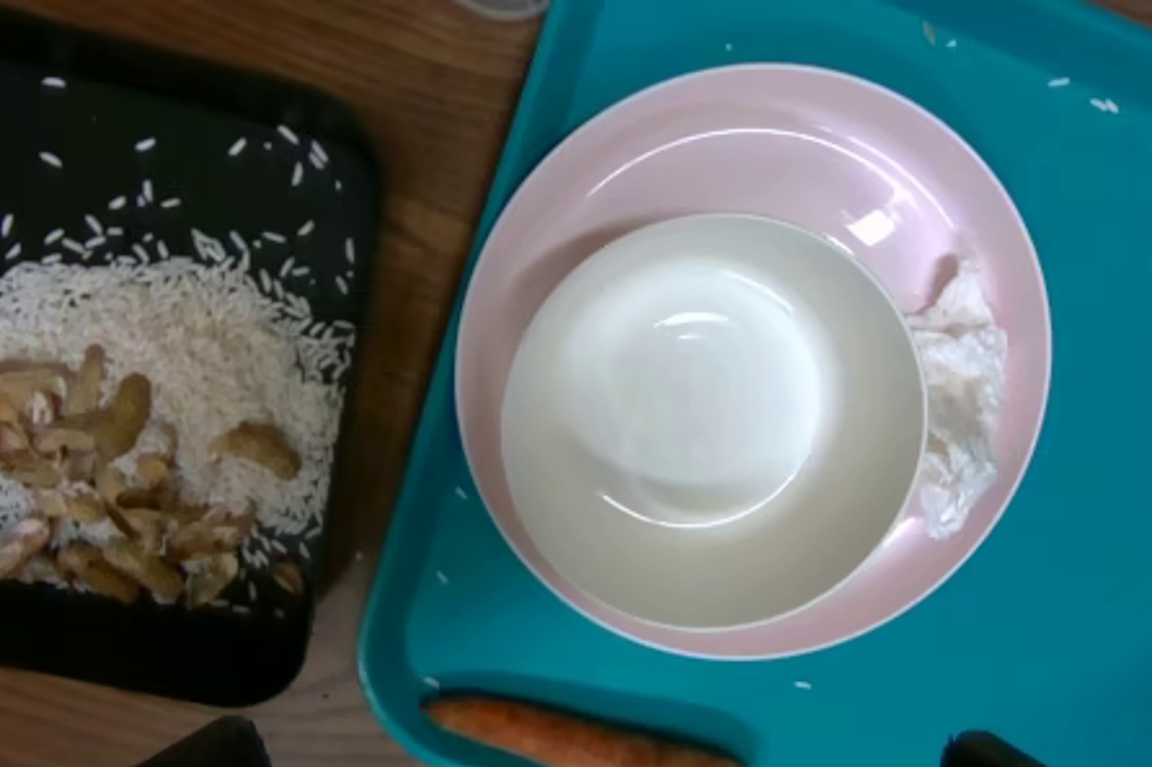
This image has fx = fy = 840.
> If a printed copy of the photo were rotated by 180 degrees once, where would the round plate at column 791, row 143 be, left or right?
left
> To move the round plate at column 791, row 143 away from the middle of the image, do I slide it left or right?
right
